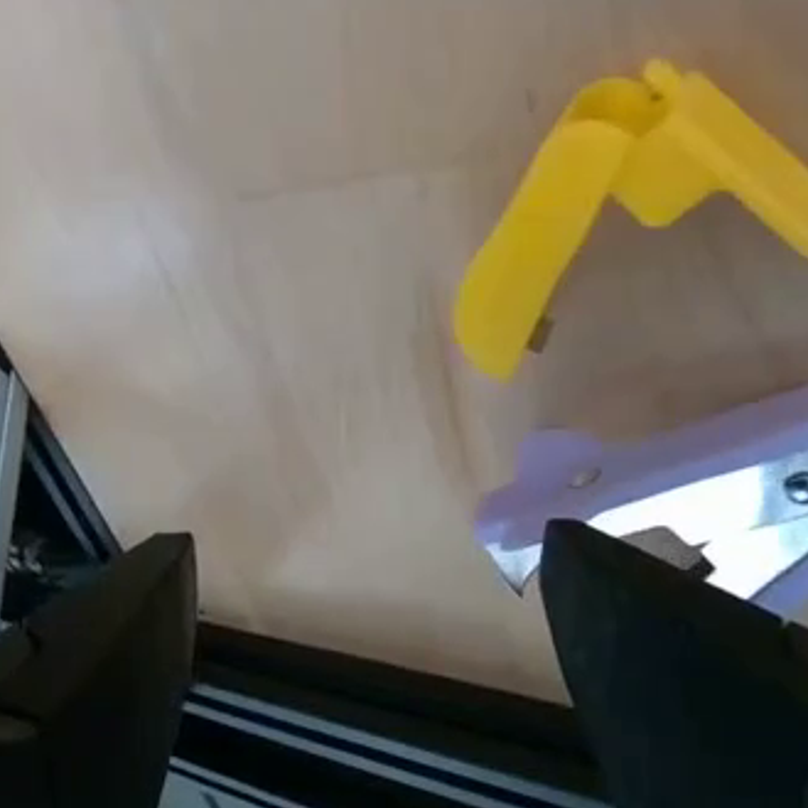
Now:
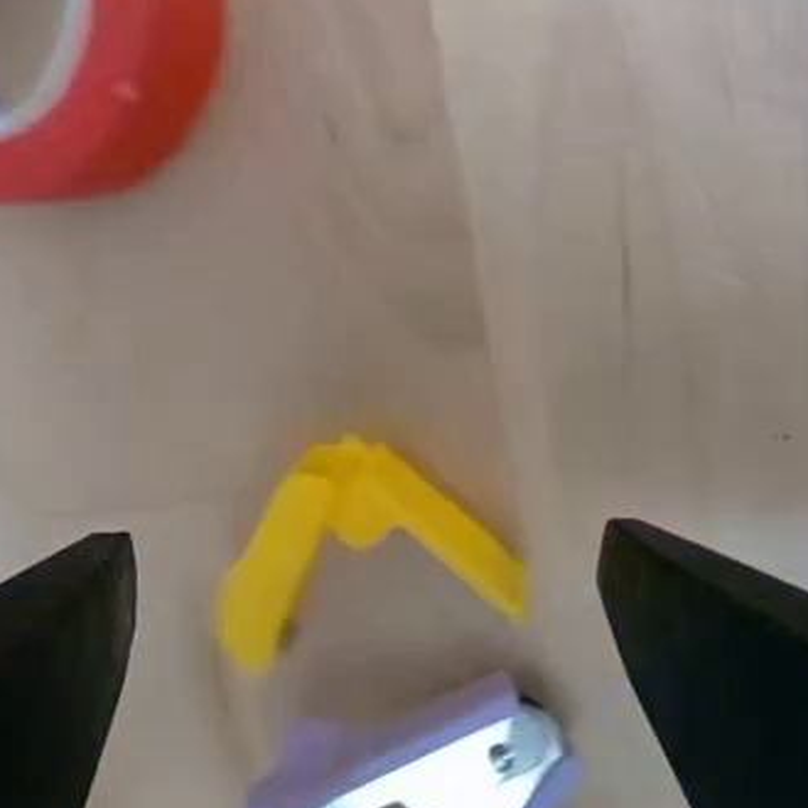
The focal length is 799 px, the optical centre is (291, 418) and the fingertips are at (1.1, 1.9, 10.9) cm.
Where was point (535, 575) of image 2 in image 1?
out of view
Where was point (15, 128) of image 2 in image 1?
out of view
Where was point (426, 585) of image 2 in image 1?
[733, 274]
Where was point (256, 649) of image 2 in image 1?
[497, 349]
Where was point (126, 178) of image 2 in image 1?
out of view
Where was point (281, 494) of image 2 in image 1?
[548, 151]
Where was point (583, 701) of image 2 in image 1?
out of view
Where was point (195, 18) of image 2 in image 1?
out of view
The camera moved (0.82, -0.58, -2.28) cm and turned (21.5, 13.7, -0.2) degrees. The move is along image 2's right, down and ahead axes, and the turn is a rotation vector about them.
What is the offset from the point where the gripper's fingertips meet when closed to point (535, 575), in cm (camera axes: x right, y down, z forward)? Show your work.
Same point in image 1: out of view, so can't triangulate
Depth by eye ≈ 13.0 cm
Right of the camera = (x - centre x) * depth / focal length = (535 - 291) * 13.0 / 799 = 4.0 cm
Down from the camera = (y - centre y) * depth / focal length = (575 - 418) * 13.0 / 799 = 2.6 cm
Offset = (right, down, depth) - fingertips = (4.0, 2.6, 13.0) - (1.1, 1.9, 10.9) = (2.9, 0.7, 2.1) cm
Between the fingers? no
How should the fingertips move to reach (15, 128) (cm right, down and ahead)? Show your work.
Same point in image 1: out of view, so can't triangulate
Depth by eye ≈ 10.9 cm
Right of the camera = (x - centre x) * depth / focal length = (15 - 291) * 10.9 / 799 = -3.8 cm
Down from the camera = (y - centre y) * depth / focal length = (128 - 418) * 10.9 / 799 = -4.0 cm
Offset = (right, down, depth) - fingertips = (-3.8, -4.0, 10.9) - (1.1, 1.9, 10.9) = (-4.9, -5.9, 0.0) cm
Between the fingers? no
